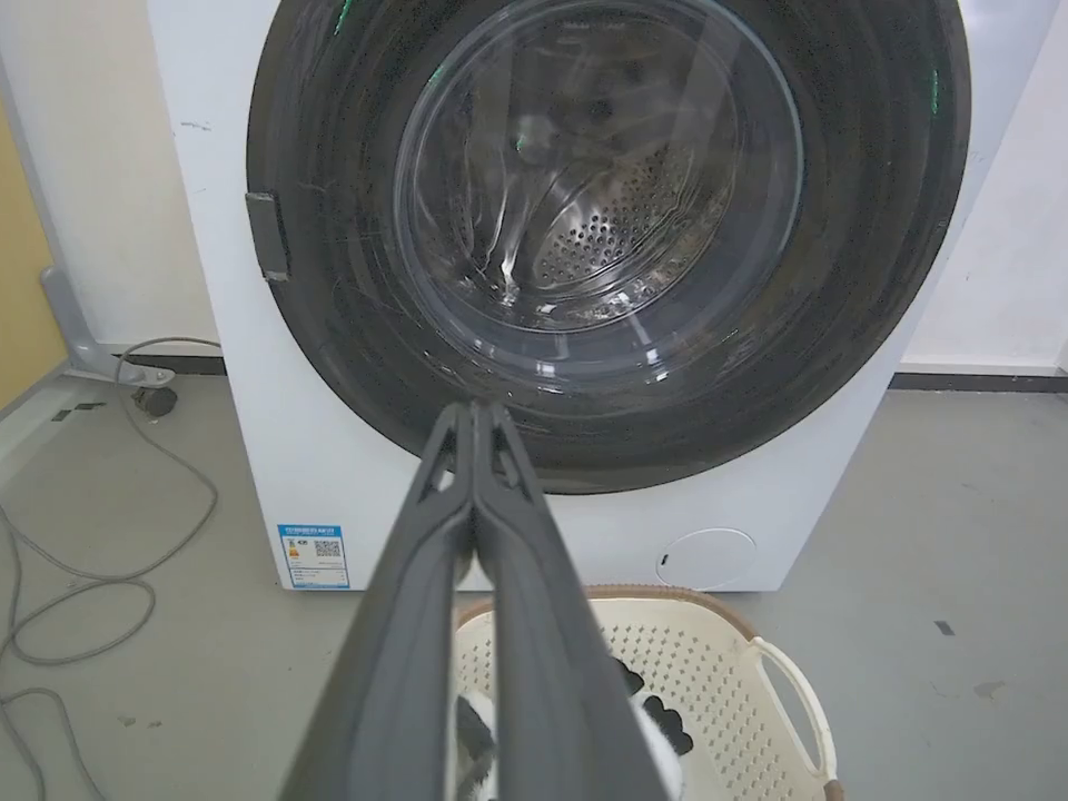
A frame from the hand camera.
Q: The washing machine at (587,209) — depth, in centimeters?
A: The camera is 45.5 cm from the washing machine at (587,209).
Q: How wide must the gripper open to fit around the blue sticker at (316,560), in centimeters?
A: Approximately 6.8 cm.
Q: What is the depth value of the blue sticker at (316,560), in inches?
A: It's about 24.4 in away.
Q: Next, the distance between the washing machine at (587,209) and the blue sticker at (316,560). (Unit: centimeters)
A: My estimate is 47.1 cm.
